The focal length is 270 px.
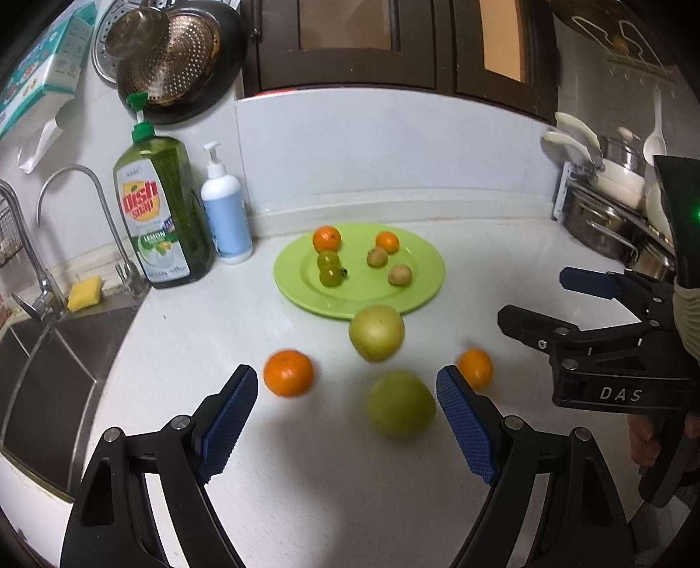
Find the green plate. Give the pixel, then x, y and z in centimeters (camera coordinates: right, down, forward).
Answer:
(427, 284), at (9.5, -1.4, 30.7)

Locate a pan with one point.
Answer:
[184,66]

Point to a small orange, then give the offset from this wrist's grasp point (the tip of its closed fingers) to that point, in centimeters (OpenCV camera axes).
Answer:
[475, 368], offset (10.6, 2.5, 6.8)

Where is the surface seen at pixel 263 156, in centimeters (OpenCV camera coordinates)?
(-13.6, -23.0, 38.1)

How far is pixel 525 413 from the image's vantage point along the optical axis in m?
0.184

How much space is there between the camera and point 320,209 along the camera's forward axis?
447 mm

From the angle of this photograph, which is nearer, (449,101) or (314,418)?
(314,418)

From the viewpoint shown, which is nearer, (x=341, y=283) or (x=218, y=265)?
(x=341, y=283)

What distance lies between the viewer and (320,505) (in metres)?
0.143

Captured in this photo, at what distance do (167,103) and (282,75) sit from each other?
20.8 centimetres

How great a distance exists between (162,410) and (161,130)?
0.418m

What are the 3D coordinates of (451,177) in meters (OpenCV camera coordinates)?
(0.206, -0.235, 0.464)

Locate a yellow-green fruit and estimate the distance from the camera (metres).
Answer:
[376, 332], 0.217 metres

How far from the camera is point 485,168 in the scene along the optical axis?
1.505ft

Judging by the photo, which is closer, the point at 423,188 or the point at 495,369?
the point at 495,369

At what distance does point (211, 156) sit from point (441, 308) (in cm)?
35.7

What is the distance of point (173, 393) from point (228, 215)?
24.7cm

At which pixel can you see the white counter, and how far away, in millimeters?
[184, 332], 278 millimeters

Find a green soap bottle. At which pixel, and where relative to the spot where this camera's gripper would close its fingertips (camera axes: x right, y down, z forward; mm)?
(160,210), offset (-242, -147, 145)

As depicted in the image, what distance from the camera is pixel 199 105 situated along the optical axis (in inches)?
11.26

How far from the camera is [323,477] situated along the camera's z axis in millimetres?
161

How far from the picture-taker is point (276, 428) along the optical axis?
0.631ft

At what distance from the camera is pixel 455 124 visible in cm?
39.4
